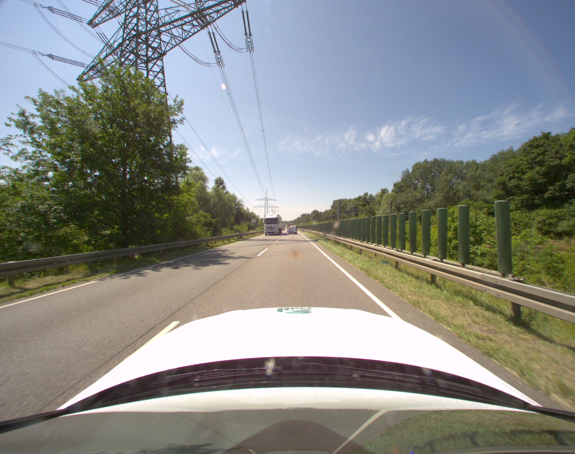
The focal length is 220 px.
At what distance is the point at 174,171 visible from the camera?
529 inches

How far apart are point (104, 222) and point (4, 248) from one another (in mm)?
3369

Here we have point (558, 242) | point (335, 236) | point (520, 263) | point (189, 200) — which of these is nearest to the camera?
point (520, 263)

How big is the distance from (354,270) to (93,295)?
279 inches

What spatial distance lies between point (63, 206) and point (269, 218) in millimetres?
31803

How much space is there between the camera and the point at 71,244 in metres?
11.2

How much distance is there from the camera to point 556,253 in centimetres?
643

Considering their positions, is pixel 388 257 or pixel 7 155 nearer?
pixel 388 257

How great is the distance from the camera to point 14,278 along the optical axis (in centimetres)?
547

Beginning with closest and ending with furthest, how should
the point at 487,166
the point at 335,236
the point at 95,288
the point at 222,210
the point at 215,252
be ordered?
the point at 95,288 → the point at 215,252 → the point at 335,236 → the point at 222,210 → the point at 487,166

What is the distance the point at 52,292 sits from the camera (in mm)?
5331

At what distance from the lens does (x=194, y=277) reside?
21.8 feet

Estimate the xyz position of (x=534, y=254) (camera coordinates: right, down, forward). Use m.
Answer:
(7.45, 0.86, 6.59)

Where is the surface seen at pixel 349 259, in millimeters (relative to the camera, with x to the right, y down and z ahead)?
(2518, 1452, 9259)

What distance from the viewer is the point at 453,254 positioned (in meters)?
9.51

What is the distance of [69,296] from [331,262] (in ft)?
26.1

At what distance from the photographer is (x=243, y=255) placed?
12.0m

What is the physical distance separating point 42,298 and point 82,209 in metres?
7.21

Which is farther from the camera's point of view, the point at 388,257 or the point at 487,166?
the point at 487,166

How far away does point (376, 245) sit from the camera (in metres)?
9.42

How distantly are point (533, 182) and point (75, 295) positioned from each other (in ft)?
150

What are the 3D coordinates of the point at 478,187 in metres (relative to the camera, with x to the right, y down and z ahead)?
(49.18, -9.96, 56.52)

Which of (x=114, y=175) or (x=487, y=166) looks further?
(x=487, y=166)
